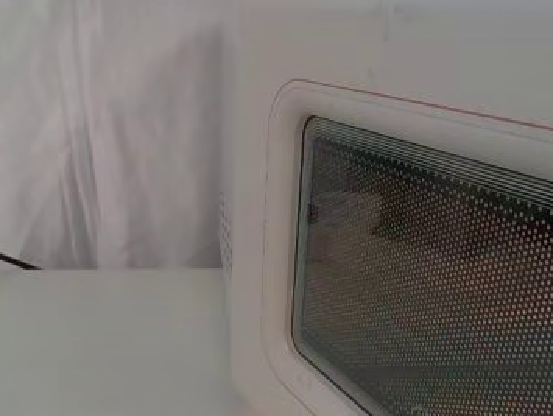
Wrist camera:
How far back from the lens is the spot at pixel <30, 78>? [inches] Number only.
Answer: 24.6
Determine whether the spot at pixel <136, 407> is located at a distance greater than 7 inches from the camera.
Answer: yes
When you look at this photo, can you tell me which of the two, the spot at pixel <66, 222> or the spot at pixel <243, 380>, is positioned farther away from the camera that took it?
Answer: spot at pixel <66, 222>
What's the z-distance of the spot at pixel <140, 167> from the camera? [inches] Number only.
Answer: 26.2
